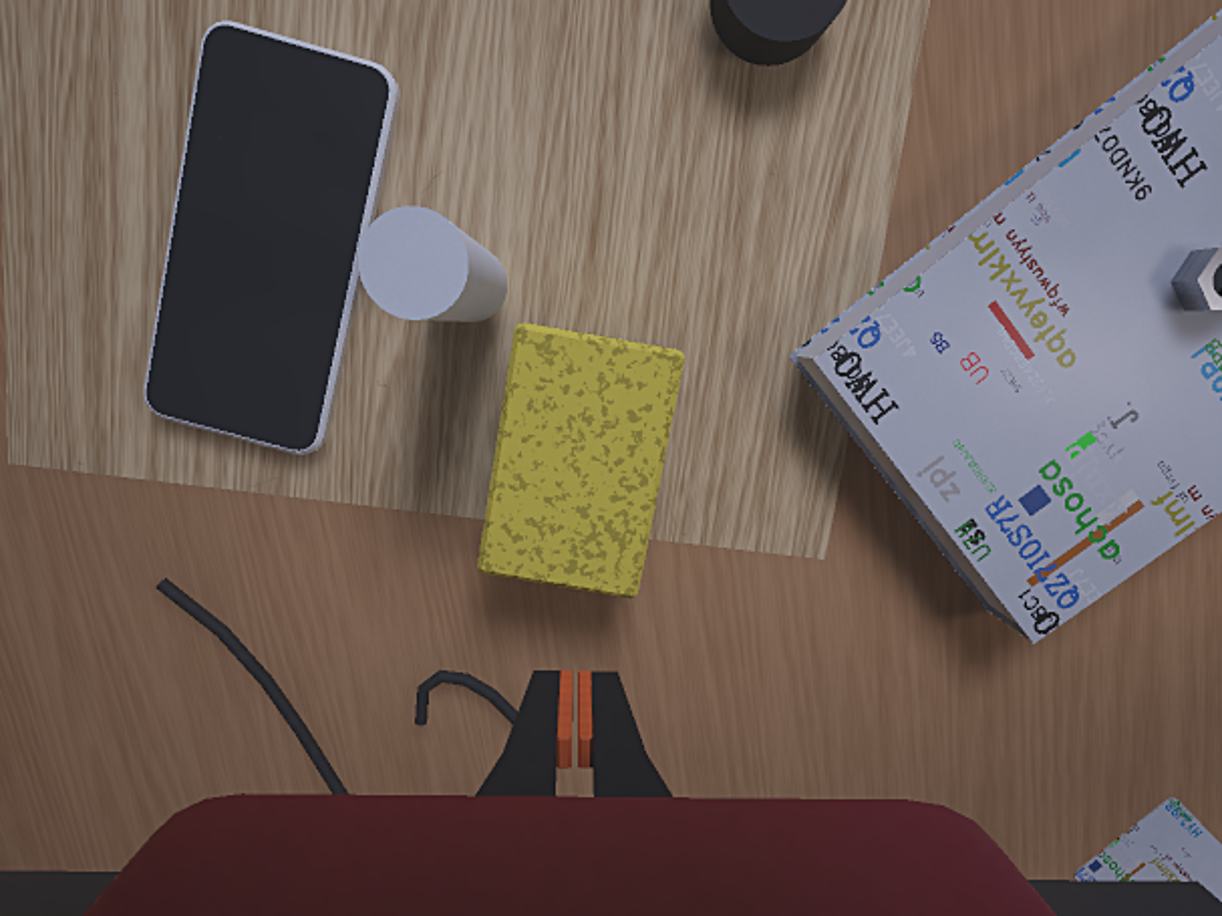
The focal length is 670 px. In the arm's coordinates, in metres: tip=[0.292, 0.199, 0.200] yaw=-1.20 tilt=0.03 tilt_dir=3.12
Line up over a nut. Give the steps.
Nut: at (1198, 280)
Going straight down, the gripper lands at: (580, 508)
Gap right in the image ≈ 0.193 m
Gap up in the image ≈ 0.076 m
Image right, in the arm's axes = (cos(yaw), sin(yaw)) = (cos(-1.20), sin(-1.20)) = (0.362, -0.932)
Image up, in the arm's axes = (-sin(yaw), cos(yaw)) = (0.932, 0.362)
Move = gap right × image right + gap up × image up = 0.193 × (0.362, -0.932) + 0.076 × (0.932, 0.362) = (0.141, -0.152) m
New position = tip + move = (0.292, 0.199) + (0.141, -0.152) = (0.433, 0.047) m
Distance to move = √(0.141² + (-0.152)²) = 0.207 m
Already lined up (within 0.02 m)? 0.207 ≥ 0.02, so no
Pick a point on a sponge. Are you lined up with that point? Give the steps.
Sponge: at (578, 460)
Going straight down, the gripper lands at: (580, 508)
Gap right in the image ≈ -0.001 m
Gap up in the image ≈ 0.017 m
Image right, in the arm's axes = (cos(yaw), sin(yaw)) = (cos(-1.20), sin(-1.20)) = (0.362, -0.932)
Image up, in the arm's axes = (-sin(yaw), cos(yaw)) = (0.932, 0.362)
Move = gap right × image right + gap up × image up = -0.001 × (0.362, -0.932) + 0.017 × (0.932, 0.362) = (0.015, 0.007) m
New position = tip + move = (0.292, 0.199) + (0.015, 0.007) = (0.307, 0.206) m
Distance to move = √(0.015² + 0.007²) = 0.017 m
Lined up (within 0.02 m)? 0.017 < 0.02, so yes
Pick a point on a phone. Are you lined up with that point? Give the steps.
Phone: at (268, 236)
Going straight down, the gripper lands at: (580, 508)
Gap right in the image ≈ -0.113 m
Gap up in the image ≈ 0.091 m
Image right, in the arm's axes = (cos(yaw), sin(yaw)) = (cos(-1.20), sin(-1.20)) = (0.362, -0.932)
Image up, in the arm's axes = (-sin(yaw), cos(yaw)) = (0.932, 0.362)
Move = gap right × image right + gap up × image up = -0.113 × (0.362, -0.932) + 0.091 × (0.932, 0.362) = (0.044, 0.138) m
New position = tip + move = (0.292, 0.199) + (0.044, 0.138) = (0.336, 0.337) m
Distance to move = √(0.044² + 0.138²) = 0.145 m
Lined up (within 0.02 m)? 0.145 ≥ 0.02, so no
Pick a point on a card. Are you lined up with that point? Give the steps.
Card: at (1160, 852)
Going straight down, the gripper lands at: (580, 508)
Gap right in the image ≈ 0.249 m
Gap up in the image ≈ -0.158 m
Image right, in the arm's axes = (cos(yaw), sin(yaw)) = (cos(-1.20), sin(-1.20)) = (0.362, -0.932)
Image up, in the arm's axes = (-sin(yaw), cos(yaw)) = (0.932, 0.362)
Move = gap right × image right + gap up × image up = 0.249 × (0.362, -0.932) + (-0.158) × (0.932, 0.362) = (-0.057, -0.289) m
New position = tip + move = (0.292, 0.199) + (-0.057, -0.289) = (0.235, -0.090) m
Distance to move = √((-0.057)² + (-0.289)²) = 0.295 m
Lined up (within 0.02 m)? 0.295 ≥ 0.02, so no
